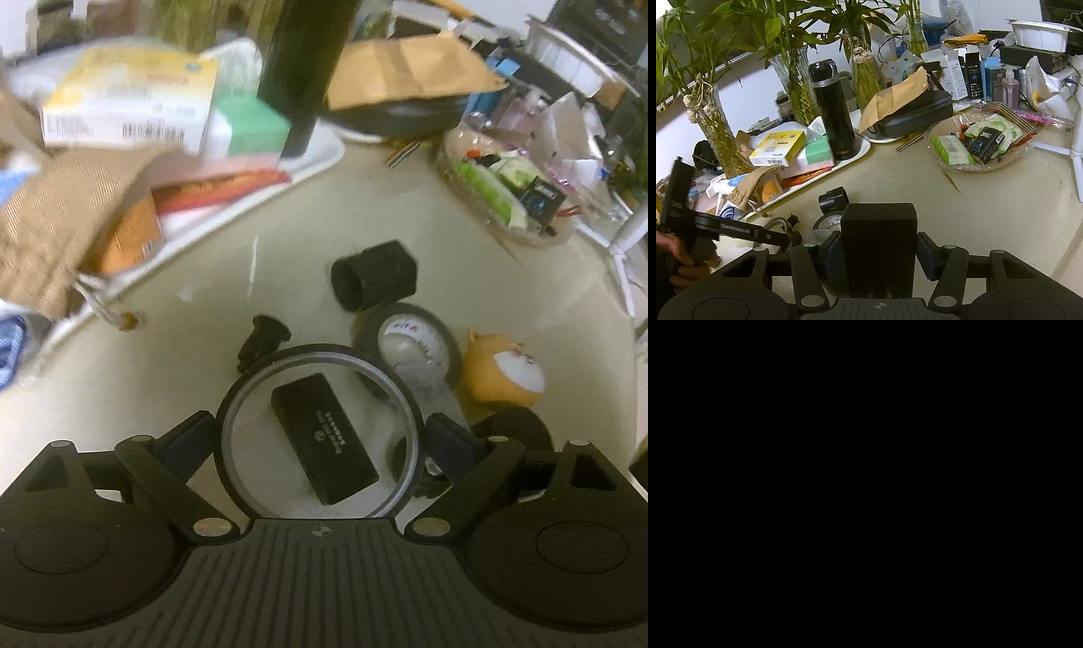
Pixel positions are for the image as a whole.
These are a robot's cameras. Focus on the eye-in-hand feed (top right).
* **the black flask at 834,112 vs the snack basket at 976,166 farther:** black flask
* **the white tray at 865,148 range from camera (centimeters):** 54.7
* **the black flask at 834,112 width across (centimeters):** 6.3
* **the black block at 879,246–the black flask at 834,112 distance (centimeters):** 41.8
